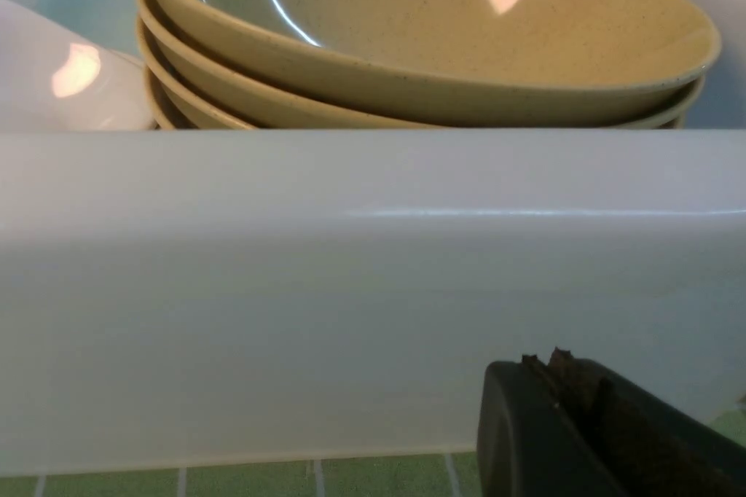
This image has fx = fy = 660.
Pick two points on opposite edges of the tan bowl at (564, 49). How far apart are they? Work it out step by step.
Physical size ≈ 17.3 cm
Edges: (210, 49), (719, 49)
Apparent size = 719 − 210 = 509 px
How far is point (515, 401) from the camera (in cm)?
9.8
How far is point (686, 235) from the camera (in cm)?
14.4
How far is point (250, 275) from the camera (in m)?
0.14
